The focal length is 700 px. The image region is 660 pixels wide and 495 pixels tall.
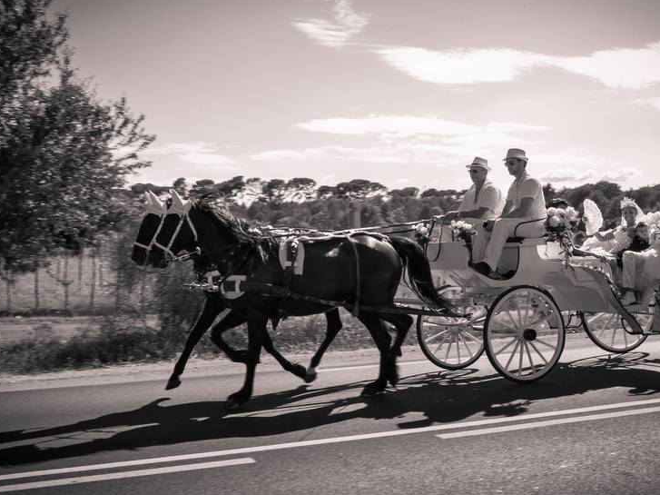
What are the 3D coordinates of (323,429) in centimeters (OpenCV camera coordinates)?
(-5, 160, 614)

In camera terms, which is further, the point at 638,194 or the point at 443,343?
the point at 638,194

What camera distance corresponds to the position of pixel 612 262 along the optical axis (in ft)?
29.4

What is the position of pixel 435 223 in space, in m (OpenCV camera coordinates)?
(1.33, -0.30, 8.74)

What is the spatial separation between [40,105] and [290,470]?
23.0 ft

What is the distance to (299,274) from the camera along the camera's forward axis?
7.46 metres

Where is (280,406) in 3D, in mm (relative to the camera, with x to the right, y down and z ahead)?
(-486, 1583, 6954)

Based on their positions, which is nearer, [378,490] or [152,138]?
[378,490]

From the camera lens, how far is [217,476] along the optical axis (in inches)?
196

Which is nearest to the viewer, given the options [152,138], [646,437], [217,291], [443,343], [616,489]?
[616,489]

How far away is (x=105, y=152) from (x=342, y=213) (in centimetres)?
491

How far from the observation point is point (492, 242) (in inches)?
315

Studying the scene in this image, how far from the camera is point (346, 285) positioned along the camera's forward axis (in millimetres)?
7720

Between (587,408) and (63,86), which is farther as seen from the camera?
(63,86)

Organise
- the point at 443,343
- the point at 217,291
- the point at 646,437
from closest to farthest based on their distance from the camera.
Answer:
1. the point at 646,437
2. the point at 217,291
3. the point at 443,343

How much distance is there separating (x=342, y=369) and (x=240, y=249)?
8.14 ft

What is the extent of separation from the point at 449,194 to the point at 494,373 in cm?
1836

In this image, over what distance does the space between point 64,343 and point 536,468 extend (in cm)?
754

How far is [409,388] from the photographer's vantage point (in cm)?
769

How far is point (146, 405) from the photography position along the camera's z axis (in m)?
7.07

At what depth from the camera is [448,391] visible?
748cm

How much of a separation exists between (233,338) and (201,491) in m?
6.25

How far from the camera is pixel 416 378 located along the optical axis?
8.22 metres
